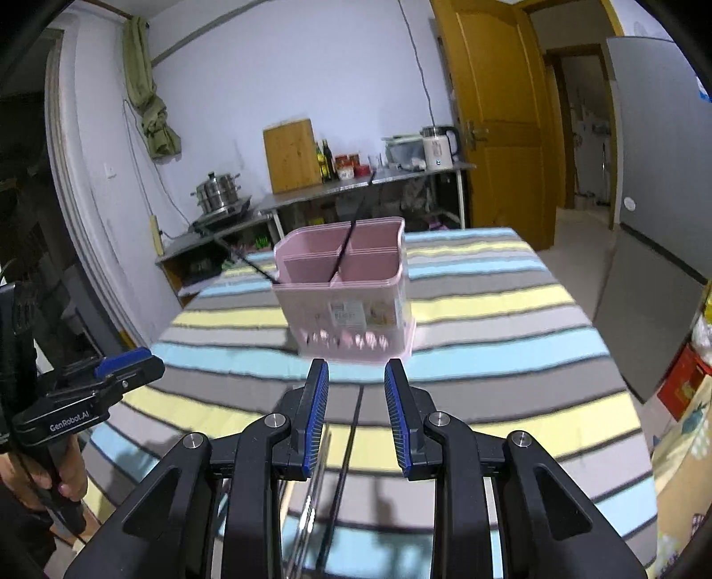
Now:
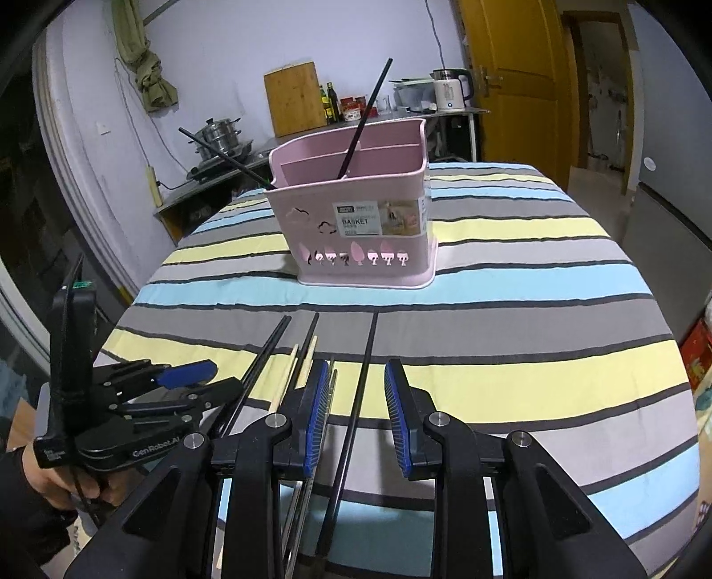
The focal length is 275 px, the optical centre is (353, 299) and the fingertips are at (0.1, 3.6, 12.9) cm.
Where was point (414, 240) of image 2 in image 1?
[392, 332]
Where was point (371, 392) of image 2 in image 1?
[358, 449]
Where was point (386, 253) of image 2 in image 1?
[370, 339]
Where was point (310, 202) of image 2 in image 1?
[308, 299]
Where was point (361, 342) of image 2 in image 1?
[350, 411]
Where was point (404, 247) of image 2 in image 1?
[385, 336]
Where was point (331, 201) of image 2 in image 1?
[326, 300]
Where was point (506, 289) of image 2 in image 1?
[469, 365]
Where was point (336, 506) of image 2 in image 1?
[335, 531]
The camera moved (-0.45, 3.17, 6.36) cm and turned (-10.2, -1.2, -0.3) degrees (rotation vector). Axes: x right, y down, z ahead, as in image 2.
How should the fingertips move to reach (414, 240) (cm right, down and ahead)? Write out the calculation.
Same point in image 1: (392, 332)
Lens distortion: small
Without the rotation = (392, 332) rotated by (10.2, 1.2, 0.3) degrees = (398, 283)
Disparity in y = 283 - 240 = 43 px
Pixels from centre = 283 - 299 = -16 px
Depth = (focal length * move down - pixels from centre * move ahead) / disparity = (275 * 3.17 - (-16) * 6.36) / 43 = (871.75 - (-101.76)) / 43 = 973.51 / 43 = 22.6 cm
Right of the camera ~ 5.2 cm
Down from the camera ~ -5.0 cm
From the fingertips = (right, down, depth) - fingertips = (5.2, -5.0, 22.6) - (0.1, 3.6, 12.9) = (5.1, -8.6, 9.7) cm
Between the fingers? no
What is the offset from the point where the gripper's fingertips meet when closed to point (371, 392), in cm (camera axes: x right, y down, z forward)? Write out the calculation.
Same point in image 1: (358, 449)
Lens distortion: too large to triangulate
Estimated depth ~ 18.7 cm
Right of the camera ~ 1.2 cm
Down from the camera ~ 6.6 cm
From the fingertips = (right, down, depth) - fingertips = (1.2, 6.6, 18.7) - (0.1, 3.6, 12.9) = (1.1, 3.0, 5.8) cm
Between the fingers? no
